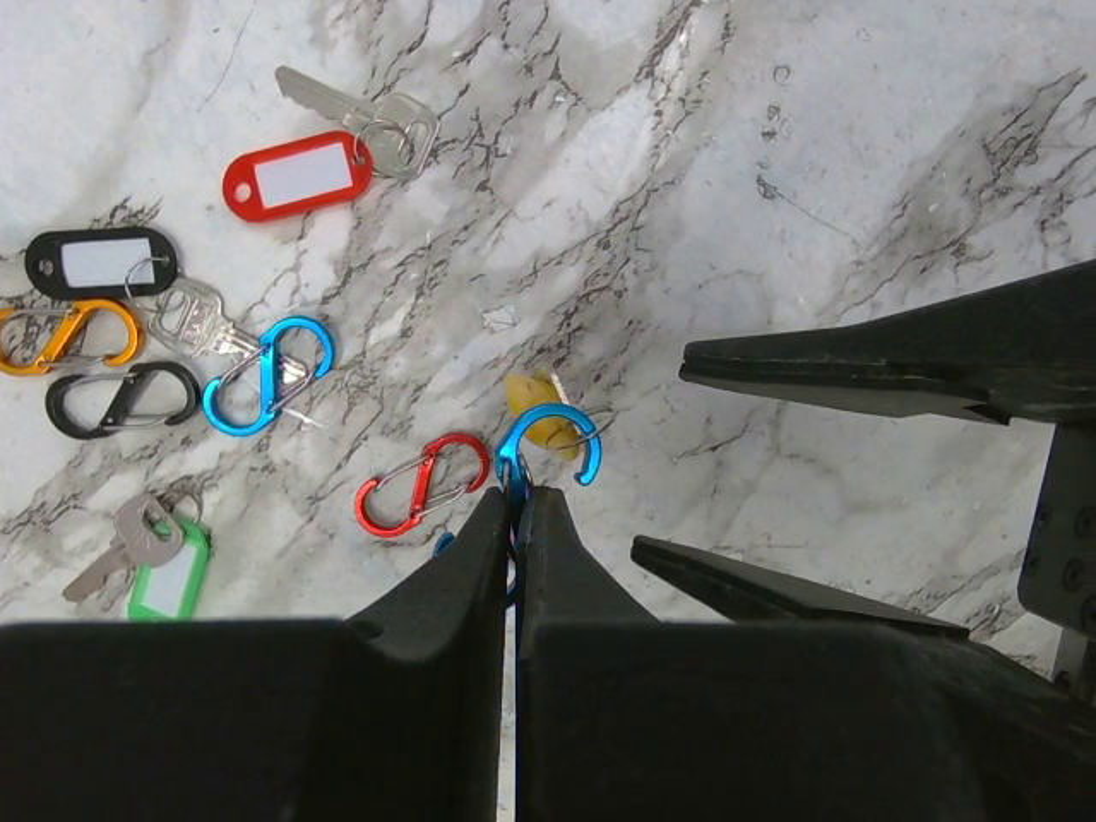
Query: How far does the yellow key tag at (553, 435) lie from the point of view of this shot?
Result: 6.3 inches
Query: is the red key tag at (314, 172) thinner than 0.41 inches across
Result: no
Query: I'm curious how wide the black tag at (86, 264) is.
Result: 0.8 inches
